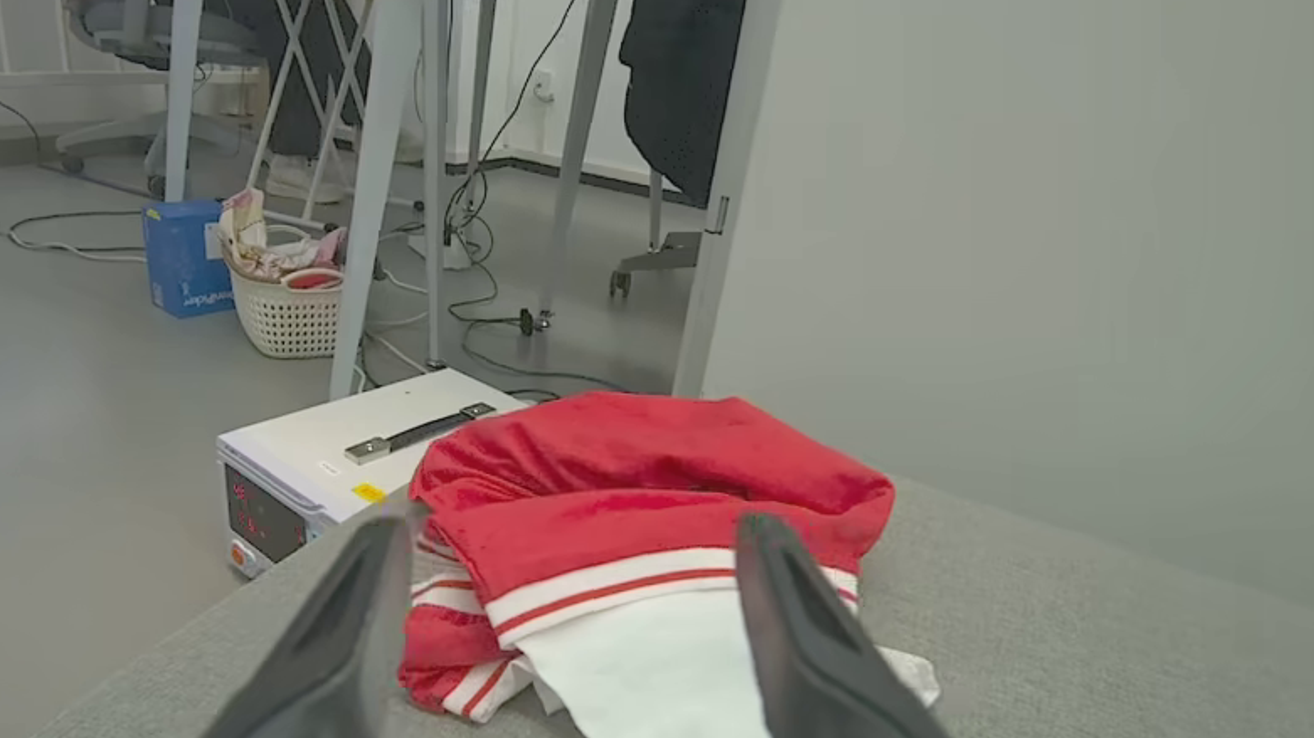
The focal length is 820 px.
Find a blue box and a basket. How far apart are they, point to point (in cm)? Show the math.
Blue box: pixel (192, 283), depth ~ 156.7 cm
Basket: pixel (290, 316), depth ~ 143.2 cm
Gap in the image plane ~ 24.8 cm
Depth gap = 156.7 - 143.2 = 13.5 cm
Distance = sqrt(gap in the image plane**2 + depth gap**2) = sqrt(24.8**2 + 13.5**2) = 28.2 cm
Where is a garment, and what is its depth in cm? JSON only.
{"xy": [626, 632], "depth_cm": 29.9}
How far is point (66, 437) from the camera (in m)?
1.23
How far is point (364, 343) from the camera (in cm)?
156.6
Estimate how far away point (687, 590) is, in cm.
31.3
